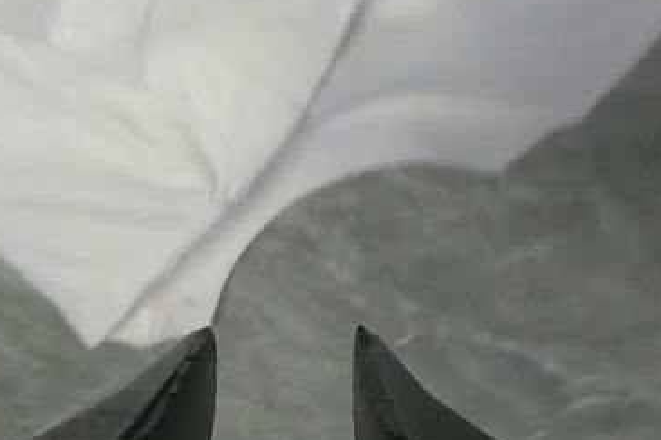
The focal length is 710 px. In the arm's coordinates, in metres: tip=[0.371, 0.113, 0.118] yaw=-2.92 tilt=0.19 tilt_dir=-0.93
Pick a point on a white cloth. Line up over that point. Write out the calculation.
White cloth: pixel (82, 29)
Spot straight below the gripper: (318, 108)
Gap right in the picture ≈ -0.072 m
Gap up in the picture ≈ 0.025 m
Picture right, in the arm's axes = (cos(yaw), sin(yaw)) = (cos(-2.92), sin(-2.92)) = (-0.976, -0.220)
Picture up, in the arm's axes = (-sin(yaw), cos(yaw)) = (0.220, -0.976)
Move = gap right · picture right + gap up · picture up = -0.072 · (-0.976, -0.220) + 0.025 · (0.220, -0.976) = (0.076, -0.009) m
Target = tip + move = (0.371, 0.113) + (0.076, -0.009) = (0.447, 0.104) m
Length of the move = √(0.076² + (-0.009)²) = 0.077 m
Lined up already (within 0.02 m)? 0.077 ≥ 0.02, so no
